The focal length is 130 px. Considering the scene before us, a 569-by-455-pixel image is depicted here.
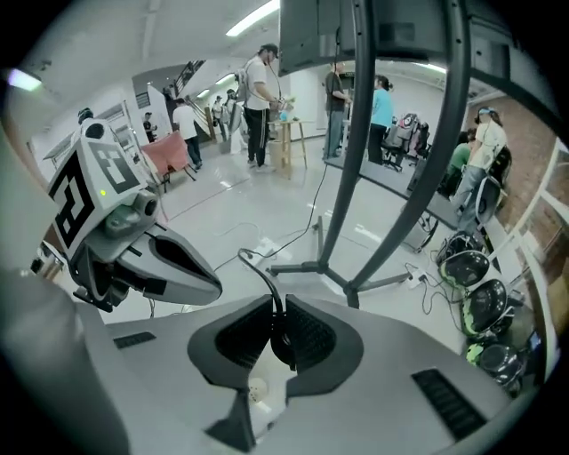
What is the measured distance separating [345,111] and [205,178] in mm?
2979

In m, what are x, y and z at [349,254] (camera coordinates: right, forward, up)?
(0.614, 1.064, -0.246)

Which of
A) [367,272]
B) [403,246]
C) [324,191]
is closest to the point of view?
[367,272]

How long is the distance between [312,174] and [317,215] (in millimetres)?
1111

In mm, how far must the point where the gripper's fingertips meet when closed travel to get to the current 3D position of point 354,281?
740

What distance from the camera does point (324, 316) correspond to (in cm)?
7.2

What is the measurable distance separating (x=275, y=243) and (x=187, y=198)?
1.775 m

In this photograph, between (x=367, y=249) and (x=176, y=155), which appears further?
(x=176, y=155)

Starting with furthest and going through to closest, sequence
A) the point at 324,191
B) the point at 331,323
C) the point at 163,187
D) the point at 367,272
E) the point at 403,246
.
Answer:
the point at 163,187 → the point at 324,191 → the point at 403,246 → the point at 367,272 → the point at 331,323

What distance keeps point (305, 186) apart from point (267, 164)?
1.125 metres

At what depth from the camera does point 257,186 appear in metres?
2.037

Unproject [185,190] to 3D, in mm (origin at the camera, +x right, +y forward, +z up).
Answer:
(-1729, 2227, 661)

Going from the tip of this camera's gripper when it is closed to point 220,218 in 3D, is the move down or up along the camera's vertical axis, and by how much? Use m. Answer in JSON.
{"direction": "up", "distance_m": 0.144}

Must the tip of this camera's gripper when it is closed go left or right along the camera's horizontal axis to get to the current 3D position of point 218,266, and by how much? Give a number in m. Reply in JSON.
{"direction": "left", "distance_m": 0.496}

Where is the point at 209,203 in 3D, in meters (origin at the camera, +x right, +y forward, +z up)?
(-0.973, 1.810, 0.325)

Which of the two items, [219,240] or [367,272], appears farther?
[219,240]

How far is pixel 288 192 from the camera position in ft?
6.057

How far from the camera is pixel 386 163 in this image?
2.449m

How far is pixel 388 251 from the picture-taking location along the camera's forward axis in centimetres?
37.8

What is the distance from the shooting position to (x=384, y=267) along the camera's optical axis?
92.9cm

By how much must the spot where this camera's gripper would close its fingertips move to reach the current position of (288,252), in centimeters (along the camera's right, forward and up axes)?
(9.8, 102.6, -17.6)

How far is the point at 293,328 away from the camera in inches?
3.59

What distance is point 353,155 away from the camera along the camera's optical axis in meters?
0.343

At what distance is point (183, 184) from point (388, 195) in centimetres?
375.6

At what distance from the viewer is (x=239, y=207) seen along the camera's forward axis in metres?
1.662

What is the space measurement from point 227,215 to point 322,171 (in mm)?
1807

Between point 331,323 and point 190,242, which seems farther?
point 190,242
